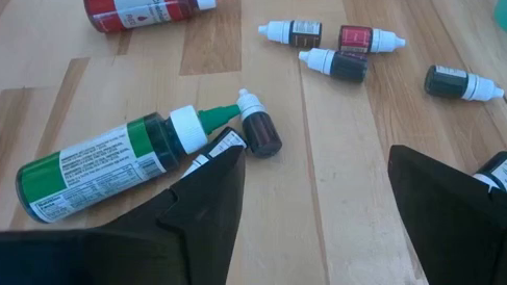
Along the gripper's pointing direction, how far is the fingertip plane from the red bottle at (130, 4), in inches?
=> approx. 6.7 inches
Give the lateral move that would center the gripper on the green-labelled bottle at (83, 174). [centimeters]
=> 11.6 centimeters left
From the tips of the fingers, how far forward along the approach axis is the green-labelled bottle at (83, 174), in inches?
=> approx. 2.1 inches
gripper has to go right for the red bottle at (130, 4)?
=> no
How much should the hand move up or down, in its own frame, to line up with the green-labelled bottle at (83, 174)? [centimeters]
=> 4.2 centimeters down
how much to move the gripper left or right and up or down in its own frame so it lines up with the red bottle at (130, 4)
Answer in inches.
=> 5.1 inches left, then 1.3 inches up
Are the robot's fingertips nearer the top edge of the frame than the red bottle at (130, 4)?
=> no
